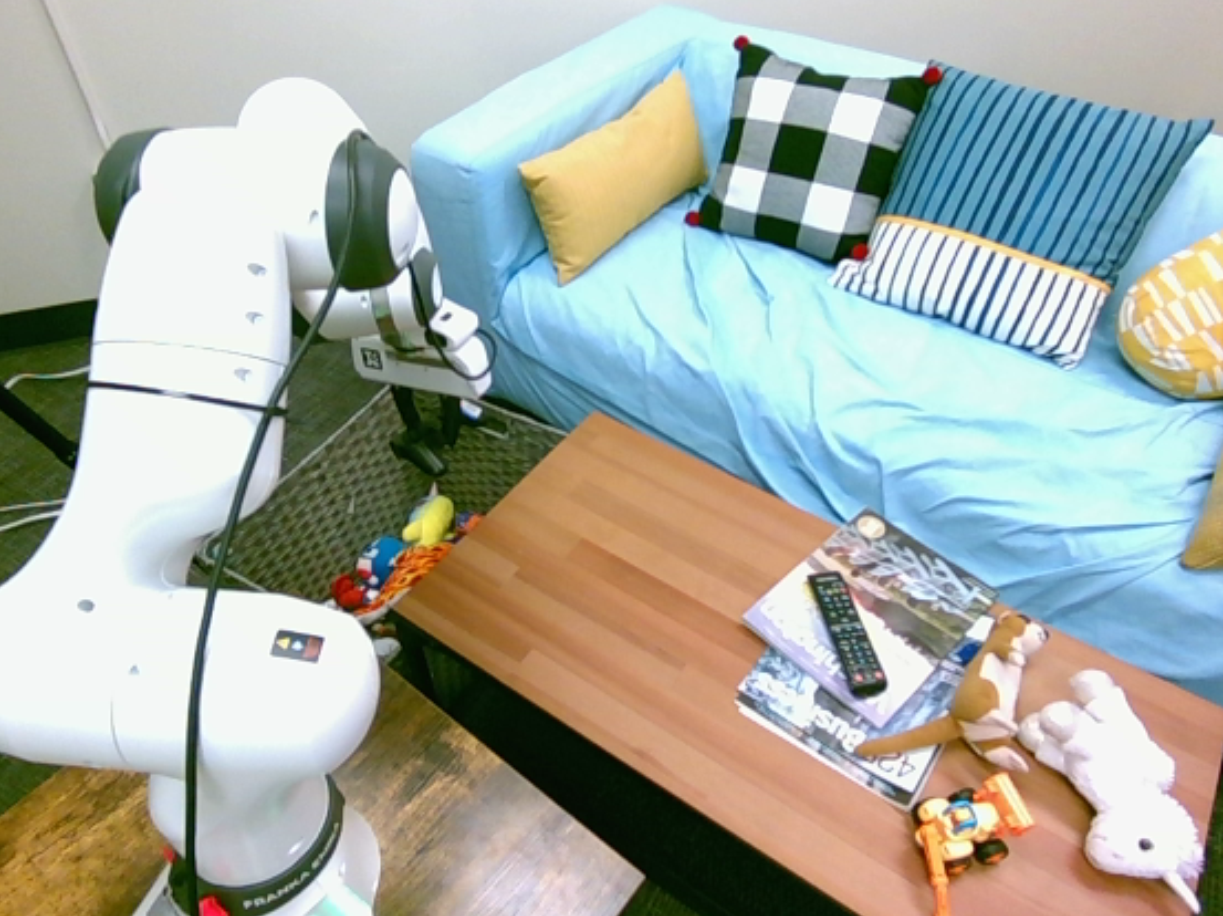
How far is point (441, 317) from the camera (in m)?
1.093
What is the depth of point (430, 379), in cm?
114.9
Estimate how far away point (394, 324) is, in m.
0.987
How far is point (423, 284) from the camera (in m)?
0.970
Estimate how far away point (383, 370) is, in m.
1.177
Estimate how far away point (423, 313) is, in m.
0.983
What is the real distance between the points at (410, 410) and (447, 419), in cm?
6.4
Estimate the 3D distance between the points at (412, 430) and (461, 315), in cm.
20.8
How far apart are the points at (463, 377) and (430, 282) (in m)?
0.170
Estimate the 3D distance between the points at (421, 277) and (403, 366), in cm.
21.0
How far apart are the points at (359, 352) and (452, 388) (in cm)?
14.6
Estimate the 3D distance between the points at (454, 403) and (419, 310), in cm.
22.4
